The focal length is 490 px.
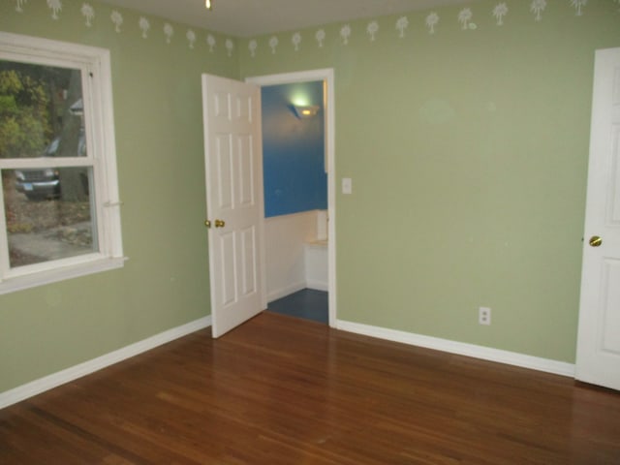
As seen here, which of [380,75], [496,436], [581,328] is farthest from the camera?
[380,75]

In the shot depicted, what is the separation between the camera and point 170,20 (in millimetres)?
3658

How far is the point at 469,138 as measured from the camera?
337 centimetres

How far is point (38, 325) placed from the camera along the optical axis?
9.89ft

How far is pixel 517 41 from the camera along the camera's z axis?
10.3ft

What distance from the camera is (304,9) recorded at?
340cm

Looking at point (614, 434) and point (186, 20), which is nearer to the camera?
point (614, 434)

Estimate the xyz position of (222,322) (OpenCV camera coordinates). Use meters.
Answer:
(-0.71, 0.72, 3.96)

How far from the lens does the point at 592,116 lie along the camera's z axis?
288cm

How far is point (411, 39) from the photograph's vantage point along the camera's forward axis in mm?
3508

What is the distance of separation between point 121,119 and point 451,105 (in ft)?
7.54

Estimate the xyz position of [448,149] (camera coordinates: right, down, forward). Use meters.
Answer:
(0.98, -0.59, 3.46)

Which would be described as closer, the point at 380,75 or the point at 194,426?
the point at 194,426

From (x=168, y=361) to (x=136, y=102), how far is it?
187 cm

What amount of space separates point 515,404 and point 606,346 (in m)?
0.69

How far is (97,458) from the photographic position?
240 cm

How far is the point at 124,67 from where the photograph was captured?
339 cm

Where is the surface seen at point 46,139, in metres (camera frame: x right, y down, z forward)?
(-1.64, -0.58, 3.05)

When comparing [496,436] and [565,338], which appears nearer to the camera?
[496,436]

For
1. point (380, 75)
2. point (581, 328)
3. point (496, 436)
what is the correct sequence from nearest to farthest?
point (496, 436), point (581, 328), point (380, 75)

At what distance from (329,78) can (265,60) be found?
2.18ft

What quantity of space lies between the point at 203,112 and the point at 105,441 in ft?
7.42

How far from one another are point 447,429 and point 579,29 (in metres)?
2.47
